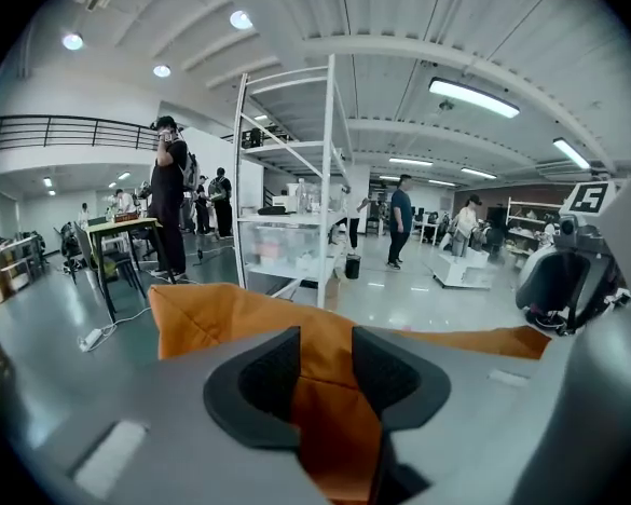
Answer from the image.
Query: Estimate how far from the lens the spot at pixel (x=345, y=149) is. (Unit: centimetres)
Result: 179.8 centimetres
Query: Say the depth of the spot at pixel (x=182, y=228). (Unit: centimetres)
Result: 404.0 centimetres
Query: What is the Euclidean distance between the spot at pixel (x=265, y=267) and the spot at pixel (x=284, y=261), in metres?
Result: 0.139 metres
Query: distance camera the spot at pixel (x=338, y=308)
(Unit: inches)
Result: 70.0 inches
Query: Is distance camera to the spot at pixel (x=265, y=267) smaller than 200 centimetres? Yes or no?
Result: Yes
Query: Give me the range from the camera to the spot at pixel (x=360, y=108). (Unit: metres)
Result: 2.244 metres
